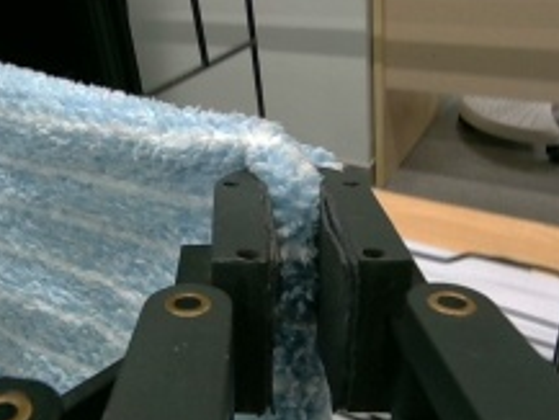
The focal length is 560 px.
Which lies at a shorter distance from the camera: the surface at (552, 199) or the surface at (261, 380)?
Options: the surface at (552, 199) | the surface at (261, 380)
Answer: the surface at (261, 380)
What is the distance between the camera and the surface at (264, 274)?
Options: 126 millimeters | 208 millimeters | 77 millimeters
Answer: 77 millimeters
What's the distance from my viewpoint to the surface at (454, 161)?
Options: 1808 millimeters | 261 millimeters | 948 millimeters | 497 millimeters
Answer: 1808 millimeters
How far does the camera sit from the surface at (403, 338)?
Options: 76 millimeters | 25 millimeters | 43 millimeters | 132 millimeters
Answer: 76 millimeters
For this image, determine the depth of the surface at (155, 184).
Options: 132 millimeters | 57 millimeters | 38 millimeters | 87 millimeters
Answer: 132 millimeters
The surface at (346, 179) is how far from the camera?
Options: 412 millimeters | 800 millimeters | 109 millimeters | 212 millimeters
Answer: 109 millimeters
